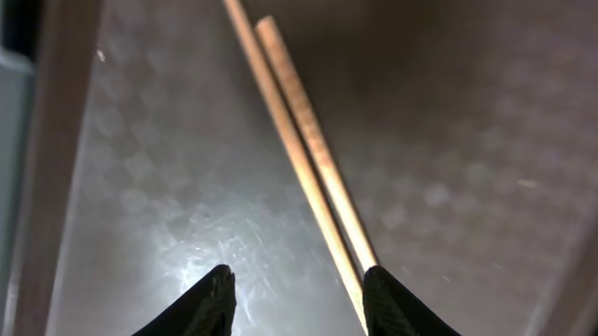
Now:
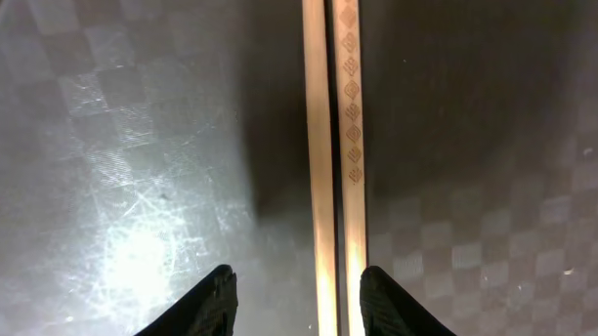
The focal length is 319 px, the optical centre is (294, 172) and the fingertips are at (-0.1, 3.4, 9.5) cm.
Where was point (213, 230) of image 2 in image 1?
[245, 228]
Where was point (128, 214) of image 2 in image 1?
[188, 234]
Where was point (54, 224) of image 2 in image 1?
[143, 253]
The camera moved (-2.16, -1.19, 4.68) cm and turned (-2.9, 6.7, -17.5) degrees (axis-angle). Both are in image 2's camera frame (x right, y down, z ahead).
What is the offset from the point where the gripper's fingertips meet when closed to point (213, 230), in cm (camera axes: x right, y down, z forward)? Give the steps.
In image 1: (245, 228)
Lens distortion: small
Corrected for the turn = (245, 228) rotated by (2.9, -6.7, 17.5) degrees = (194, 190)
Shift in y = 190 − 230 = -40 px
Pixels from centre = 190 − 172 = 18 px
Depth = (focal length × move down − pixels from centre × move ahead) / shift = (319 × (-1.19) − 18 × 4.68) / (-40) = (-379.61 − 84.24) / (-40) = -463.85 / (-40) = 11.6 cm
Right of the camera = (x − centre x) × depth / focal length = (213 − 294) × 11.6 / 319 = -2.9 cm
Down from the camera = (y − centre y) × depth / focal length = (230 − 172) × 11.6 / 319 = 2.1 cm
From the fingertips = (right, down, depth) − fingertips = (-2.9, 2.1, 11.6) − (-0.1, 3.4, 9.5) = (-2.8, -1.3, 2.1) cm
Would the fingertips close on that exact spot? no
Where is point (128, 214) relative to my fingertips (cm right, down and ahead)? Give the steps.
In image 1: (188, 234)
Lens distortion: small
Corrected for the turn = (188, 234) rotated by (2.9, -6.7, 17.5) degrees = (134, 178)
Shift in y = 178 − 214 = -36 px
Pixels from centre = 178 − 172 = 6 px
Depth = (focal length × move down − pixels from centre × move ahead) / shift = (319 × (-1.19) − 6 × 4.68) / (-36) = (-379.61 − 28.08) / (-36) = -407.69 / (-36) = 11.3 cm
Right of the camera = (x − centre x) × depth / focal length = (128 − 294) × 11.3 / 319 = -5.9 cm
Down from the camera = (y − centre y) × depth / focal length = (214 − 172) × 11.3 / 319 = 1.5 cm
From the fingertips = (right, down, depth) − fingertips = (-5.9, 1.5, 11.3) − (-0.1, 3.4, 9.5) = (-5.8, -1.9, 1.8) cm
Would the fingertips close on that exact spot? no
